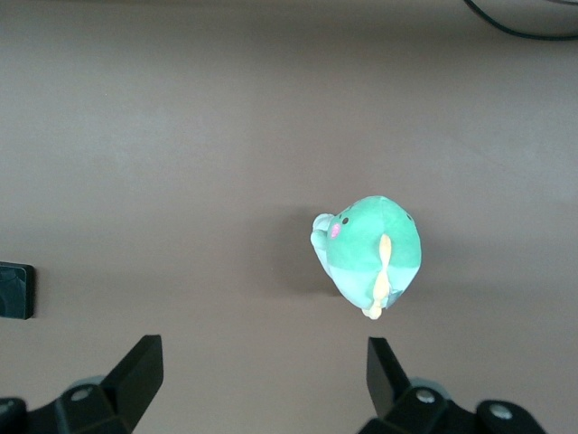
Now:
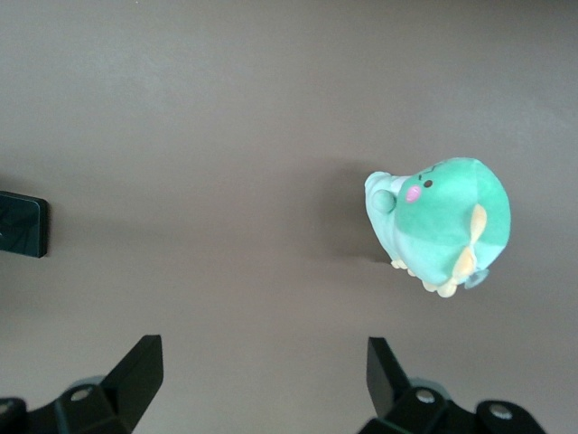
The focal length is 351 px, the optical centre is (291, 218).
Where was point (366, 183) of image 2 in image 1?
[313, 225]
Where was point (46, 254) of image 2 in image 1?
[32, 315]
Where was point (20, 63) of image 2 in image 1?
[11, 151]
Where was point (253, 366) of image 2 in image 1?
[230, 409]
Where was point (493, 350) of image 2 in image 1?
[458, 372]
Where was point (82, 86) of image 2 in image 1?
[62, 165]
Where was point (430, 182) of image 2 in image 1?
[347, 219]
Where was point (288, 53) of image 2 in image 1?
[234, 122]
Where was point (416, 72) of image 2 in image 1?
[344, 127]
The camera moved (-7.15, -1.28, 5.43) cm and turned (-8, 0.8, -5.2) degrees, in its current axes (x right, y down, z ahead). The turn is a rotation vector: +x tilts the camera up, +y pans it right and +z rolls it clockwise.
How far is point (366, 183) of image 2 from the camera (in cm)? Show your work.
In image 1: (313, 225)
Lens distortion: small
Corrected for the turn = (313, 225) rotated by (8, -0.8, 5.2) degrees = (310, 178)
Shift in x = 310 - 366 = -56 px
Pixels from centre = 310 - 291 = 19 px
Depth = (focal length * move right - pixels from centre * move ahead) / shift = (351 * (-7.15) - 19 * 5.43) / (-56) = (-2509.65 - 103.17) / (-56) = -2612.82 / (-56) = 46.7 cm
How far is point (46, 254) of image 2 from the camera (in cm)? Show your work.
In image 1: (32, 315)
Lens distortion: small
Corrected for the turn = (32, 315) rotated by (8, -0.8, 5.2) degrees = (25, 241)
Shift in x = 25 - 46 = -21 px
Pixels from centre = 25 - 291 = -266 px
Depth = (focal length * move right - pixels from centre * move ahead) / shift = (351 * (-7.15) - (-266) * 5.43) / (-21) = (-2509.65 - (-1444.38)) / (-21) = -1065.27 / (-21) = 50.7 cm
